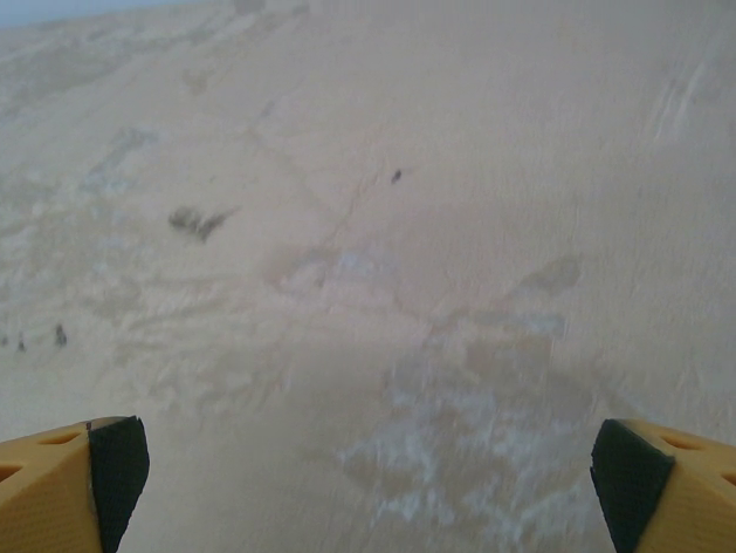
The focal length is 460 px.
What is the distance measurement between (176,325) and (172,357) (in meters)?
0.015

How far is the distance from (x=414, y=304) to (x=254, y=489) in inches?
3.34

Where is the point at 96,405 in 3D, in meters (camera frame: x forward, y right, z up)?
(0.168, -0.100, -0.048)

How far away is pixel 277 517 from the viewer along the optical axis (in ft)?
0.454

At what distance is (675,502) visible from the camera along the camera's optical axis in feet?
0.233

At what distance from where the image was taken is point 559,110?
23.8 cm

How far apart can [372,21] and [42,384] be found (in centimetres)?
29.7

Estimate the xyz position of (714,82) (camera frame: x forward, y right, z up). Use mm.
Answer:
(237, 179, 100)

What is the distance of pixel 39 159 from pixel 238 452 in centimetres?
23.3

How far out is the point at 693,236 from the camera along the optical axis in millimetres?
181

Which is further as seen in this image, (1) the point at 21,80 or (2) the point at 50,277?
(1) the point at 21,80

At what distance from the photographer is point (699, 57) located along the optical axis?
251 millimetres

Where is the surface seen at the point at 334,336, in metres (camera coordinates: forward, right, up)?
(0.174, -0.013, -0.023)

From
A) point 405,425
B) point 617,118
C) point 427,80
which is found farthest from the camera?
point 427,80

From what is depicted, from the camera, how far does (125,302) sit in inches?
7.72

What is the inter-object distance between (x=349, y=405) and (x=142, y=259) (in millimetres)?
123

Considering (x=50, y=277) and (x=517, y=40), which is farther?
(x=517, y=40)

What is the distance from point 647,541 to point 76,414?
0.178m

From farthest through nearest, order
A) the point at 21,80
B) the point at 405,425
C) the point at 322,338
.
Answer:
1. the point at 21,80
2. the point at 322,338
3. the point at 405,425

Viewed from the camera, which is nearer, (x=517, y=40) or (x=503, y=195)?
(x=503, y=195)

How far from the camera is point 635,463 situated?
3.17 inches

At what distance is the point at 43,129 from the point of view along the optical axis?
29.1 cm

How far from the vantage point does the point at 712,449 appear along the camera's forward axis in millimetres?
77
